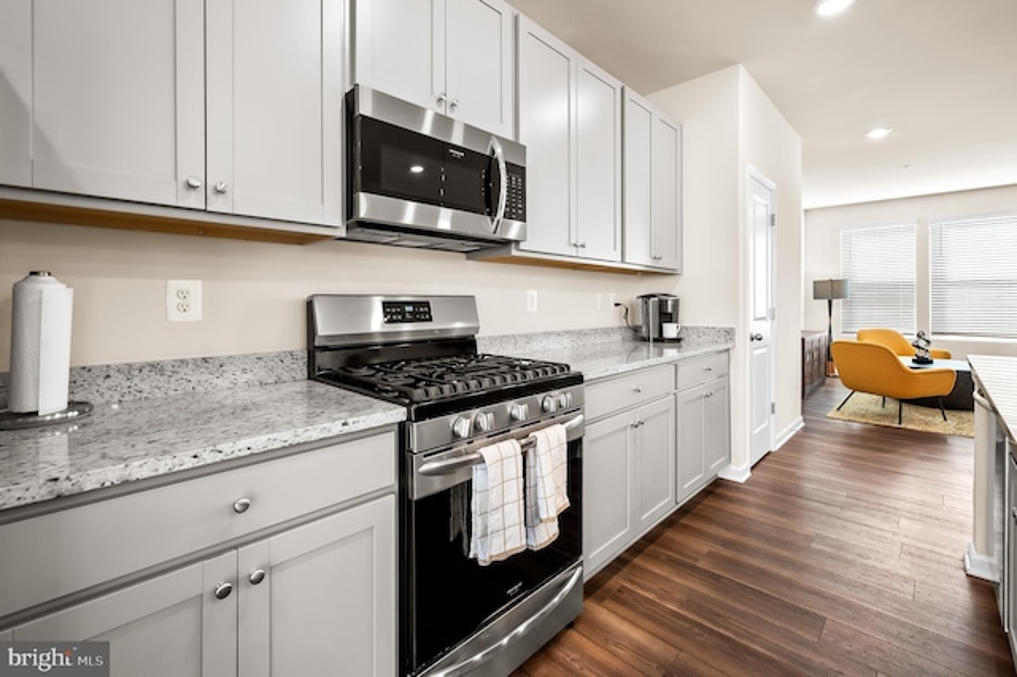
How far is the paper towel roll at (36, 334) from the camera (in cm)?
105.1
